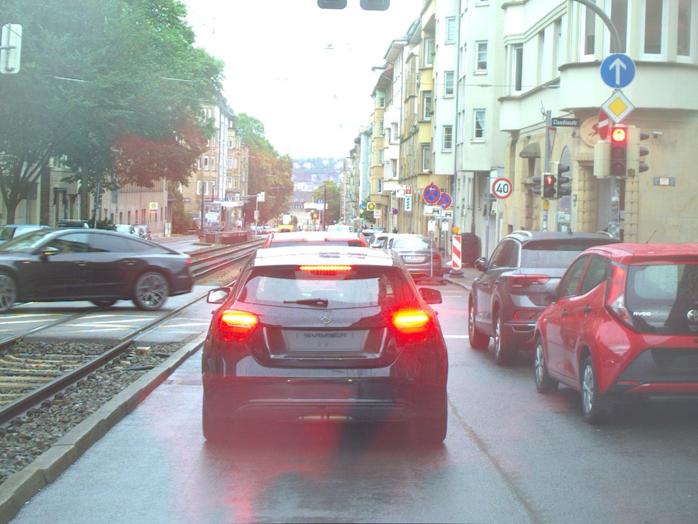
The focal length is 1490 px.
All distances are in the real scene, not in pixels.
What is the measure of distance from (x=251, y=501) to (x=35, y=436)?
208 centimetres

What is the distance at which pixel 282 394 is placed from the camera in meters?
10.3

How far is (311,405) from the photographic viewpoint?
1033cm

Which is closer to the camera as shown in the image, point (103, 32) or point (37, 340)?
point (37, 340)

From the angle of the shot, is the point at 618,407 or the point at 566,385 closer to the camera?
the point at 618,407

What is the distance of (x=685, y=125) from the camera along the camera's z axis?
36974 millimetres

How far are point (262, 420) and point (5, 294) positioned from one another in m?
15.4

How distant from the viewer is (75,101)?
186ft

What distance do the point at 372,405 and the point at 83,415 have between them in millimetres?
3071

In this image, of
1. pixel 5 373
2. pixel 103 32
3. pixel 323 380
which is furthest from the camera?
pixel 103 32

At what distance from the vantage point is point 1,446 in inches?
435

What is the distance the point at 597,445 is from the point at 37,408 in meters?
4.79

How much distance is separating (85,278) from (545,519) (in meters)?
18.1

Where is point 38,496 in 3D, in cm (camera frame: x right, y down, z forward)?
(-177, 132, 851)

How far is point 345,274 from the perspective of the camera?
1060 centimetres

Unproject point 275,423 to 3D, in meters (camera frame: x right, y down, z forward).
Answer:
(-0.50, 1.10, 10.25)

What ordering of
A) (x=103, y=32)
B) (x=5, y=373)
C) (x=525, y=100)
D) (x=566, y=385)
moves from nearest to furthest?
(x=566, y=385) → (x=5, y=373) → (x=525, y=100) → (x=103, y=32)

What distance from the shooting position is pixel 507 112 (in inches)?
2338

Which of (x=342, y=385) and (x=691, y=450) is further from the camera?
(x=691, y=450)

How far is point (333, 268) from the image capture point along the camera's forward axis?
408 inches

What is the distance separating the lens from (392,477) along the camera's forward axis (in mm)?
10161

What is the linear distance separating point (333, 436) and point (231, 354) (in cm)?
90

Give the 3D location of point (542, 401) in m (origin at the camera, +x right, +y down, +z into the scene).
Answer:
(1.80, 1.28, 13.90)
